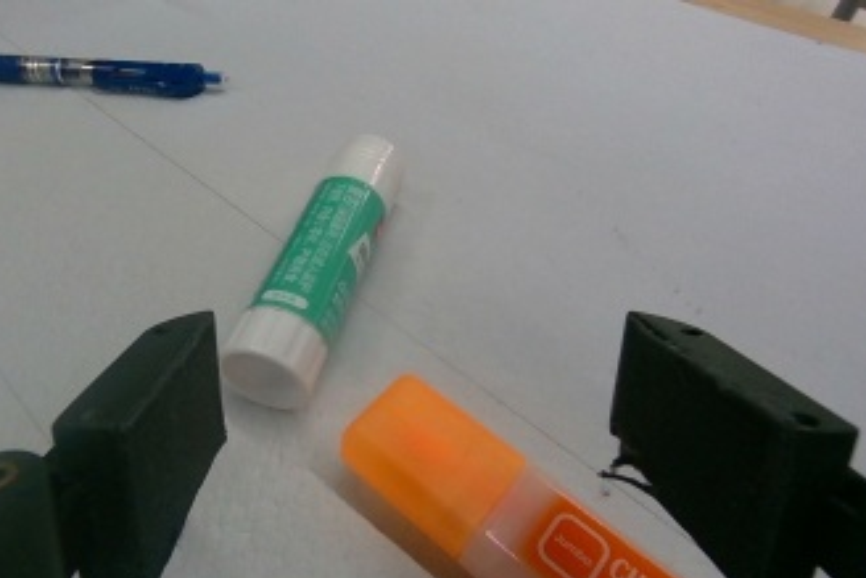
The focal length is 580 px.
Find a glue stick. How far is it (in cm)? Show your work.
Location: (323, 265)
Endpoints: (282, 254), (357, 287)
Span in pixels = √((357 − 282)² + (287 − 254)²) = 82 px
Real span ≈ 2.3 cm
Depth = focal length × real span ÷ span in pixels = 580 × 2.3 ÷ 82 = 16.3 cm
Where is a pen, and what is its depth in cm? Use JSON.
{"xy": [64, 69], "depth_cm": 26.1}
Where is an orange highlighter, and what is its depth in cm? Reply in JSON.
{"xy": [481, 502], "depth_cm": 12.1}
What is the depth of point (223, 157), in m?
0.231
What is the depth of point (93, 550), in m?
0.066
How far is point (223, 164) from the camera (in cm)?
22.8
